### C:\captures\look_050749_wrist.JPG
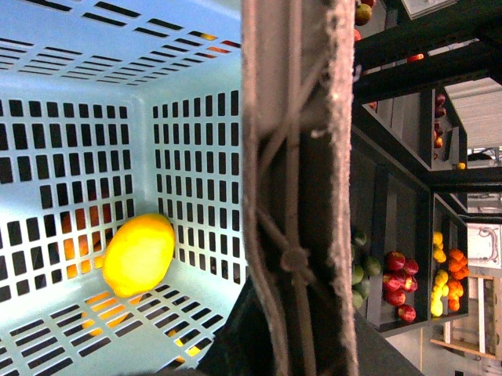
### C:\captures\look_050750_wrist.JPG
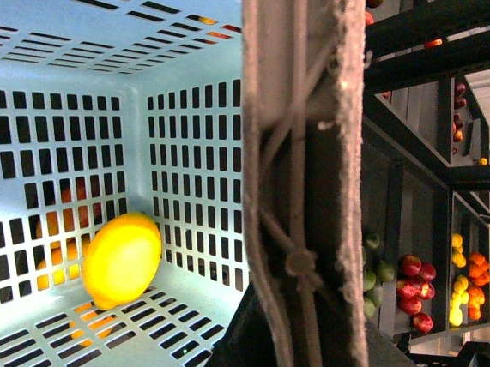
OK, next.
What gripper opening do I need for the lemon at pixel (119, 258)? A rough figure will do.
~8 centimeters
